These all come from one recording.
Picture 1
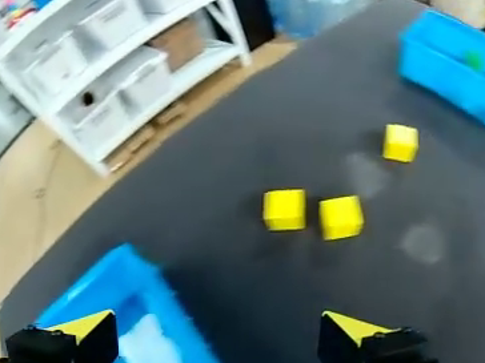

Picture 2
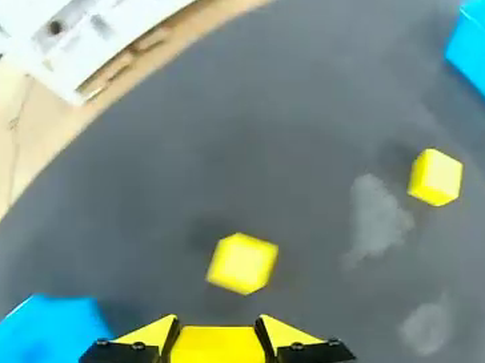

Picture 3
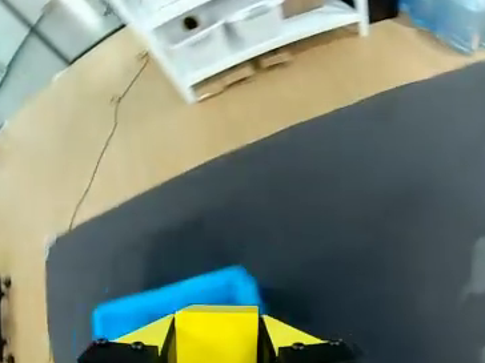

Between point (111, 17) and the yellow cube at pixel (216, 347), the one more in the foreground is the yellow cube at pixel (216, 347).
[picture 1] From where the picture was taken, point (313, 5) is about 1.412 metres away.
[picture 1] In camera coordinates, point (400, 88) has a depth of 0.365 metres.
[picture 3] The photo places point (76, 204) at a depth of 1.469 metres.
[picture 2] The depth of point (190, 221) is 0.222 metres.
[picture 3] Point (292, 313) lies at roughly 0.254 metres from the camera.
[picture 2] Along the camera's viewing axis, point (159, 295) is 0.207 metres out.
